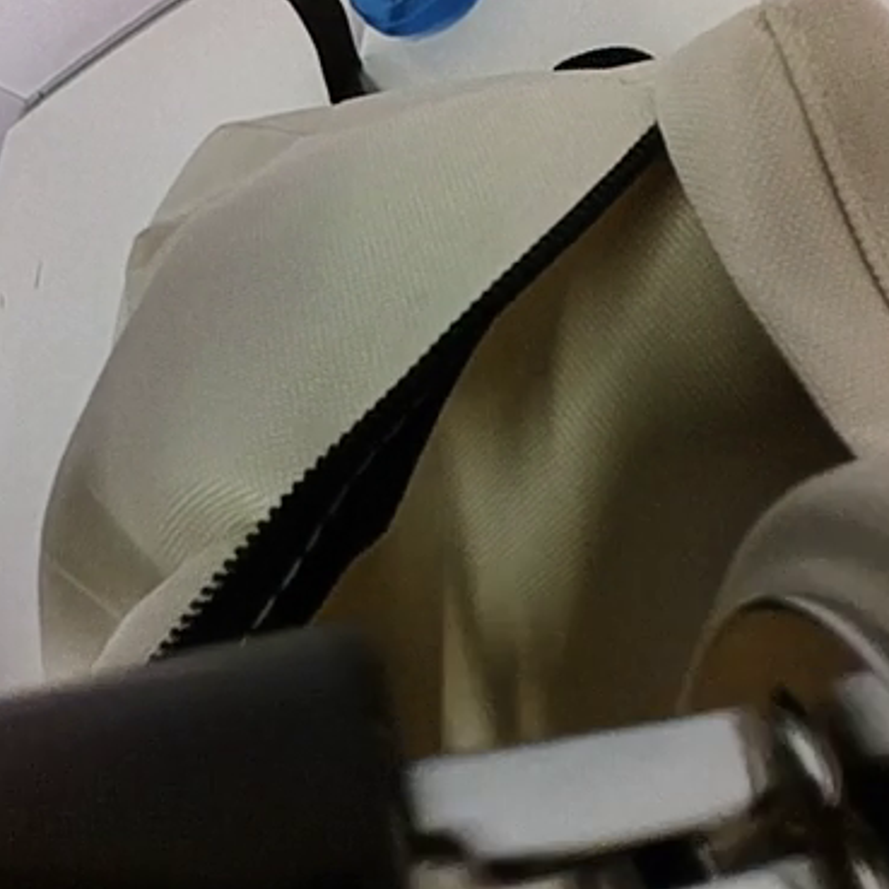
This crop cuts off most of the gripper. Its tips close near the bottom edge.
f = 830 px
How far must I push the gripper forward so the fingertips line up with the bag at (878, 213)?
2.8 centimetres
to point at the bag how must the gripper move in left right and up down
right by 4.1 centimetres, then up by 7.4 centimetres
